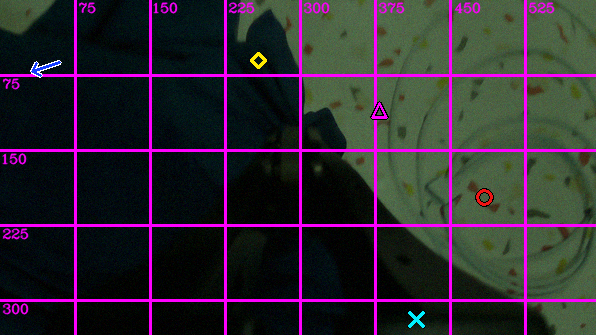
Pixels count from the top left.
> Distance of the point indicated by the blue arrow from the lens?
~0.146 m.
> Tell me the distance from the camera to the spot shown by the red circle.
~0.178 m.
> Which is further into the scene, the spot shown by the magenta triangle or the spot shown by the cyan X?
The spot shown by the magenta triangle.
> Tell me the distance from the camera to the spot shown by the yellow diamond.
~0.150 m.
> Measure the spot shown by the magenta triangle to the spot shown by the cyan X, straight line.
~0.159 m.
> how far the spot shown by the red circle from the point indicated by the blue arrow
~0.298 m.
